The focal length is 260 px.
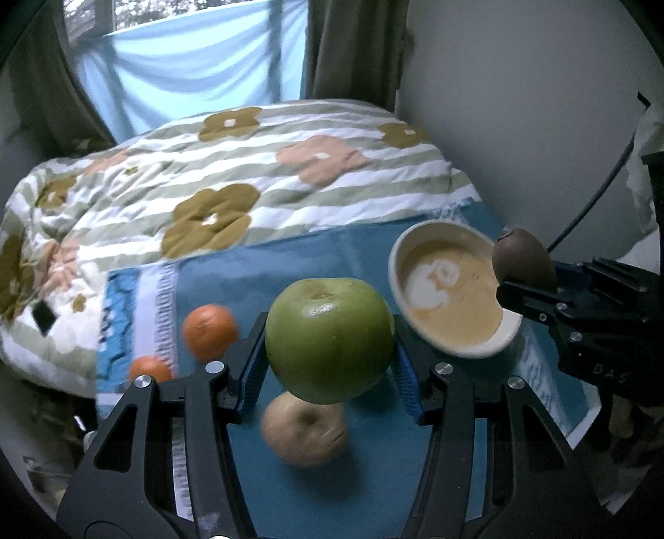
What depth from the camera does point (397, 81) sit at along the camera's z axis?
1161mm

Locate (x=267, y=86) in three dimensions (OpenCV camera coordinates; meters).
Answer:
(-0.362, -0.962, 1.201)

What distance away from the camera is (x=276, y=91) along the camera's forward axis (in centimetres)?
125.0

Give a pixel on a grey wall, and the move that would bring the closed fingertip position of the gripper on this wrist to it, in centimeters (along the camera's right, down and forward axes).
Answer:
[519,124], offset (66.7, -49.4, 50.2)

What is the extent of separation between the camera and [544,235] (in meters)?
0.66

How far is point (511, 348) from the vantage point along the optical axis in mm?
266

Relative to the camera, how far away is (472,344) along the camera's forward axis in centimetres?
26.1

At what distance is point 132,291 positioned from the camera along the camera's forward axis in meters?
0.27

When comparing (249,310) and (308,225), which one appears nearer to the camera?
(249,310)

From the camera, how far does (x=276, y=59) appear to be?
43.03 inches

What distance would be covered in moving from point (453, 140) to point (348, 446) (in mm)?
1179

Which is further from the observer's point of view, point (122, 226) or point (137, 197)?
point (137, 197)

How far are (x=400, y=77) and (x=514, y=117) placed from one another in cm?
75.8

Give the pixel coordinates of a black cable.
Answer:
[597, 195]

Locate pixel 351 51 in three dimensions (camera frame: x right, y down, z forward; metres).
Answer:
(0.106, -1.060, 1.022)

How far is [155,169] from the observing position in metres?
0.72

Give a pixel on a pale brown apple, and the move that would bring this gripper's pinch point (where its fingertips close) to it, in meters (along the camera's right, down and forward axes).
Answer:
(304,430), offset (-0.020, 0.101, 0.032)

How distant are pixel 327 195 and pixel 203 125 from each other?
0.69 m

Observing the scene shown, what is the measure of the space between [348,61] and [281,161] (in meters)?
0.83

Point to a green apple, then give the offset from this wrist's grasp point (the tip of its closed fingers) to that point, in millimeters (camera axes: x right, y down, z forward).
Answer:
(329, 340), offset (0, -6, -47)

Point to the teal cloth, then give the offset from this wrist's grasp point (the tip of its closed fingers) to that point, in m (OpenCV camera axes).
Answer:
[289,265], offset (-0.052, -0.020, 0.194)

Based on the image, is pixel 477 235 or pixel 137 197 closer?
pixel 477 235

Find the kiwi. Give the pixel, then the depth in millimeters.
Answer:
(523, 258), 125 millimeters
